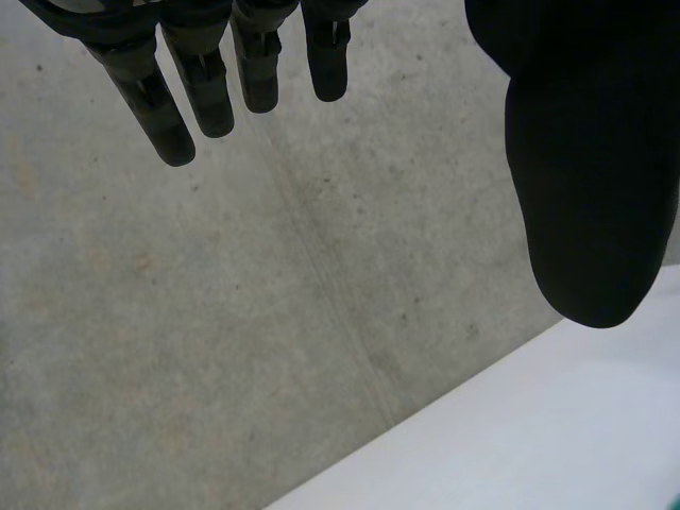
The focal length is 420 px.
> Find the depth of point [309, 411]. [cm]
65.8cm
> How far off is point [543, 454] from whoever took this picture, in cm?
43.1cm
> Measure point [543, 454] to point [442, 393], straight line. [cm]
29.8cm
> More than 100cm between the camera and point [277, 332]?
no
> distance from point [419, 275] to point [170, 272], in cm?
41.7cm
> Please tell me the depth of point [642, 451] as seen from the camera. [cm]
37.1cm
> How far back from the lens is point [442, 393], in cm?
72.5cm
